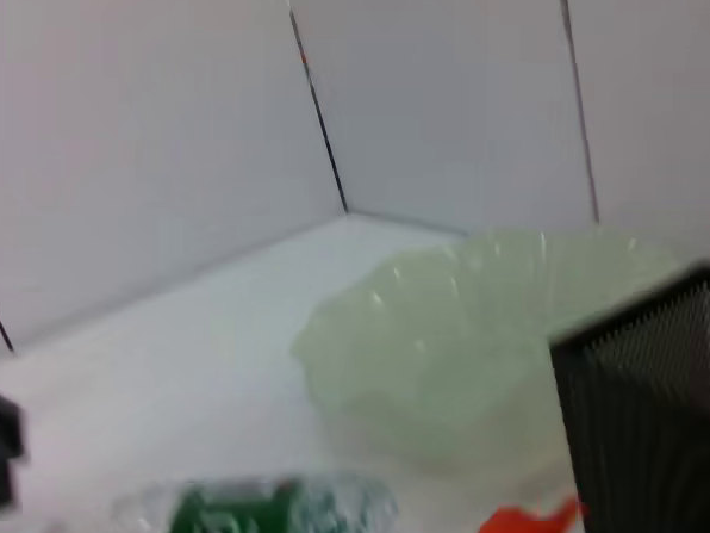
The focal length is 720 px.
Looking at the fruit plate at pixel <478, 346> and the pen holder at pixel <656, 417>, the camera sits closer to the pen holder.
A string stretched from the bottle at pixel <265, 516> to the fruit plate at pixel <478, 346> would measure 229 millimetres.
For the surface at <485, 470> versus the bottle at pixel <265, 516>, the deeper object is the surface at <485, 470>.
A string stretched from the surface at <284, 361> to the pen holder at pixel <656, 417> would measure 371 millimetres.
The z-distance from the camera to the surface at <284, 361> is 536 millimetres.
